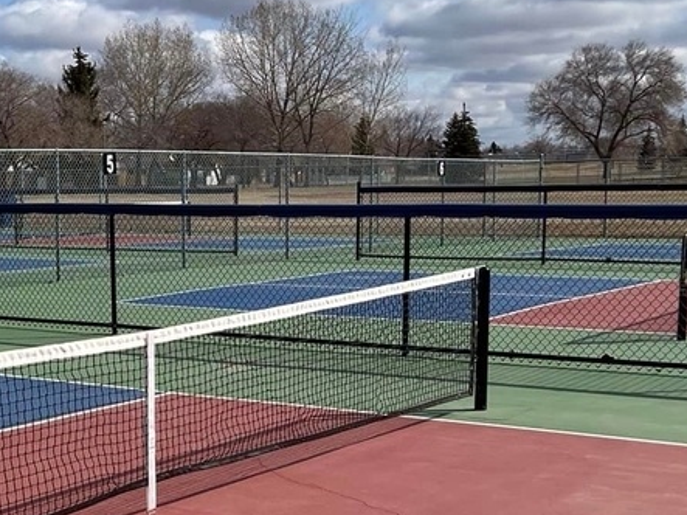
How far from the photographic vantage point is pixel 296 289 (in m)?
23.2

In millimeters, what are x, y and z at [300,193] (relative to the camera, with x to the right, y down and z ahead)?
(-1593, -2275, 45823)

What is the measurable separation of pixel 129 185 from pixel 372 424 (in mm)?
28227

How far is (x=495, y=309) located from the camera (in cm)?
2136

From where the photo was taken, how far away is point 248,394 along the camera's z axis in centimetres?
1320

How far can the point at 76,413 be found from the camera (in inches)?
472

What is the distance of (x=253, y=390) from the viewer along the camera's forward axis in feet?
44.3

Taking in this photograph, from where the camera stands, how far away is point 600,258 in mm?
32170

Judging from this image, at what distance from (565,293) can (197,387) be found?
11866mm

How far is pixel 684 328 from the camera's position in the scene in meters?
17.6

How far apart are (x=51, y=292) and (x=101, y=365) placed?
779 cm

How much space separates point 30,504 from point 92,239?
28.8 m

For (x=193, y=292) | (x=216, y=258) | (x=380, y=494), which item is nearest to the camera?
(x=380, y=494)

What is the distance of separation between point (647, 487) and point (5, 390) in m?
6.90

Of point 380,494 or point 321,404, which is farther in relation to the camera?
point 321,404

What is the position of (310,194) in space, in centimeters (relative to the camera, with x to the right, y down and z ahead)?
(-126, -231, 4779)

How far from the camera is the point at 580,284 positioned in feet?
85.1

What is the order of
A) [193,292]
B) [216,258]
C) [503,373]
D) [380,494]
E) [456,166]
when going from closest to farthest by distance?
1. [380,494]
2. [503,373]
3. [193,292]
4. [216,258]
5. [456,166]

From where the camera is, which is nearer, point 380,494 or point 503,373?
point 380,494

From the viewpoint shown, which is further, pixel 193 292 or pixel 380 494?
pixel 193 292

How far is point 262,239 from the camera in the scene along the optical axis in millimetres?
37443

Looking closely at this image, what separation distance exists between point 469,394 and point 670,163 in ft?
165

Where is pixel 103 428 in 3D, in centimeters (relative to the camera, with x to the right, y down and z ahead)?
(-219, 156, 1132)
